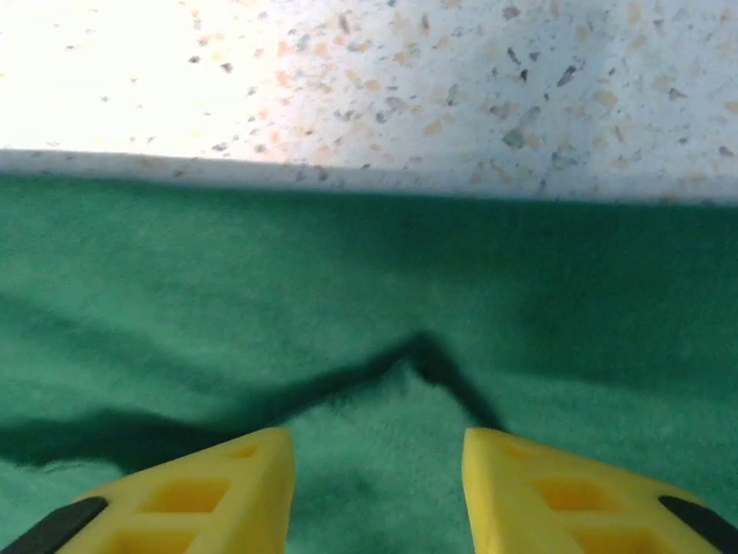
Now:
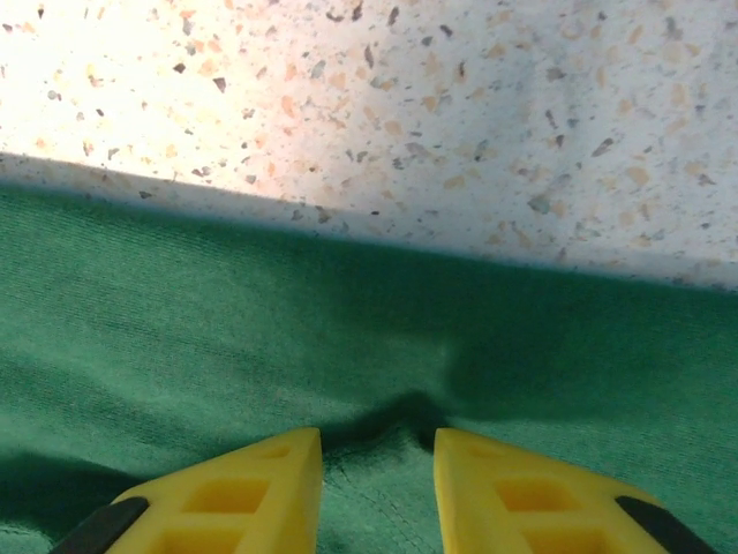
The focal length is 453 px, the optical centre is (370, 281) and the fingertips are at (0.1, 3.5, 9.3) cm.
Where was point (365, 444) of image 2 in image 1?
[373, 380]
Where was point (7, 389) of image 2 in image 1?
[86, 351]
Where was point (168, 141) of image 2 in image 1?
[192, 124]
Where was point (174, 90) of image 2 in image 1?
[192, 79]
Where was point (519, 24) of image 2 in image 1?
out of view
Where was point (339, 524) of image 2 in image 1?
[361, 461]
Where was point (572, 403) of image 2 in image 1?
[568, 332]
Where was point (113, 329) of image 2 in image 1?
[158, 290]
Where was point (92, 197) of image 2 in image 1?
[138, 180]
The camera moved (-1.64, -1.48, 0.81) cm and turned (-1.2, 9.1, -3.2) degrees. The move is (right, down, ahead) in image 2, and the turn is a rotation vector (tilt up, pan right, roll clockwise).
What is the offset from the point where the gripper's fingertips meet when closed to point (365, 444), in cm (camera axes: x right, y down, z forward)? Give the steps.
Match in image 1: (373, 380)
Lens distortion: small
Corrected for the turn = (373, 380) rotated by (1.2, -9.1, 3.2) degrees = (295, 369)
Shift in y = 369 − 444 = -75 px
Pixels from centre = 369 − 281 = 88 px
Depth = (focal length × move down − pixels from centre × move ahead) ÷ shift = (453 × (-1.48) − 88 × 0.81) ÷ (-75) = (-670.44 − 71.28) ÷ (-75) = -741.72 ÷ (-75) = 9.9 cm
Right of the camera = (x − centre x) × depth ÷ focal length = (365 − 370) × 9.9 ÷ 453 = -0.1 cm
Down from the camera = (y − centre y) × depth ÷ focal length = (444 − 281) × 9.9 ÷ 453 = 3.6 cm
From the fingertips = (right, down, depth) − fingertips = (-0.1, 3.6, 9.9) − (0.1, 3.5, 9.3) = (-0.2, 0.1, 0.6) cm
Would closing now pinch that exact spot? yes
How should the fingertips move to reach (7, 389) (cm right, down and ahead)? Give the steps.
Match in image 1: (86, 351)
Lens distortion: small
Corrected for the turn = (86, 351) rotated by (1.2, -9.1, 3.2) degrees = (-29, 329)
Shift in y = 329 − 389 = -60 px
Pixels from centre = 329 − 281 = 48 px
Depth = (focal length × move down − pixels from centre × move ahead) ÷ shift = (453 × (-1.48) − 48 × 0.81) ÷ (-60) = (-670.44 − 38.88) ÷ (-60) = -709.32 ÷ (-60) = 11.8 cm
Right of the camera = (x − centre x) × depth ÷ focal length = (7 − 370) × 11.8 ÷ 453 = -9.5 cm
Down from the camera = (y − centre y) × depth ÷ focal length = (389 − 281) × 11.8 ÷ 453 = 2.8 cm
From the fingertips = (right, down, depth) − fingertips = (-9.5, 2.8, 11.8) − (0.1, 3.5, 9.3) = (-9.6, -0.7, 2.5) cm
Would closing now pinch that exact spot? no
